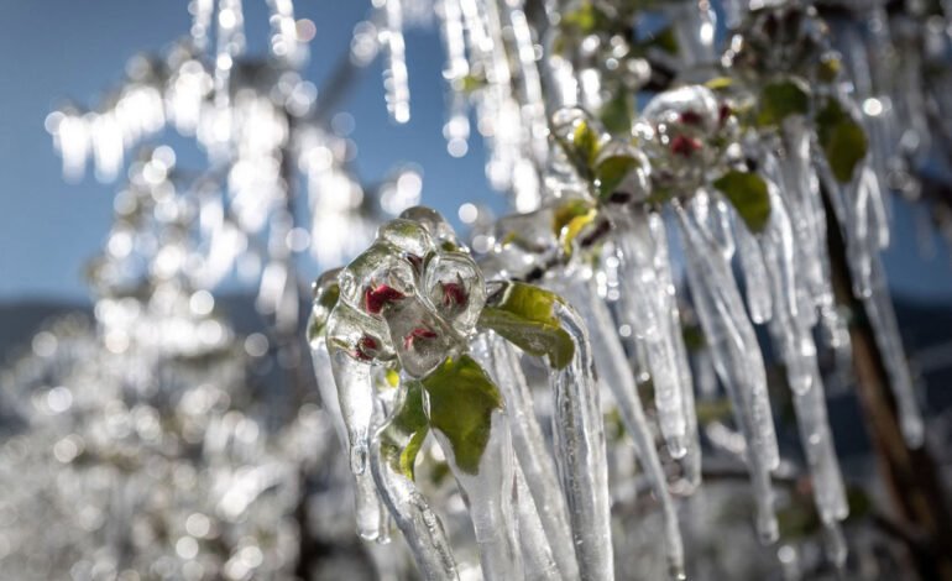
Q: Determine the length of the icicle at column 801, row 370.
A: 12 cm
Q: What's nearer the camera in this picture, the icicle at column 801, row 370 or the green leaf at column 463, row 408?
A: the green leaf
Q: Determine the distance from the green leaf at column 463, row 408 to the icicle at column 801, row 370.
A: 17 cm
